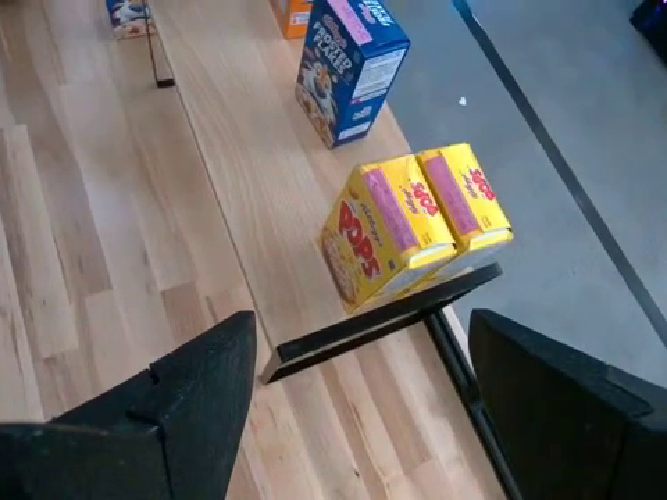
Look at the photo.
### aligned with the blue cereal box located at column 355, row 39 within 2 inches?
No

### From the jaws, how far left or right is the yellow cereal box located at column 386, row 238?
Right by 1.0 inches

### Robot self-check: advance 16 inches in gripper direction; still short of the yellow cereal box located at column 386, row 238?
No

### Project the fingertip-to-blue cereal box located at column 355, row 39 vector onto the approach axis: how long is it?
10.2 inches

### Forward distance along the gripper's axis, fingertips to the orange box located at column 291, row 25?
16.1 inches

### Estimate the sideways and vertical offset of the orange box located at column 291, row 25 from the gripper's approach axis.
Left by 1.8 inches, up by 4.3 inches

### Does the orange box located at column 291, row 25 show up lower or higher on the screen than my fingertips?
Higher

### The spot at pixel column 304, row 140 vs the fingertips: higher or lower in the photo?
Higher

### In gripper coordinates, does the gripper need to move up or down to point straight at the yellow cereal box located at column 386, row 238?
Down

